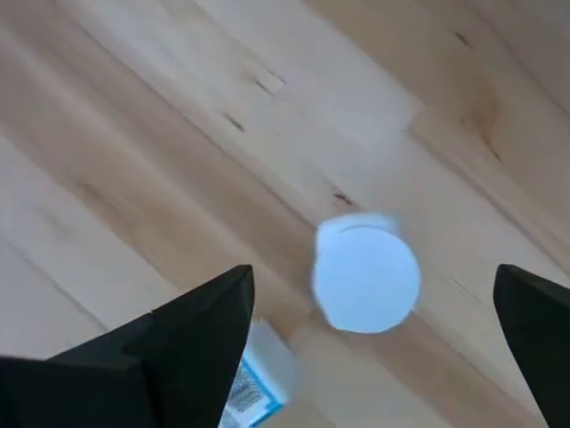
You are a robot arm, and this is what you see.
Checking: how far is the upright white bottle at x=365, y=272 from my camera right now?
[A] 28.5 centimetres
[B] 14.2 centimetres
B
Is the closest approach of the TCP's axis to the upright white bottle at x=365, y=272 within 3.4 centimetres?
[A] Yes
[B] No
A
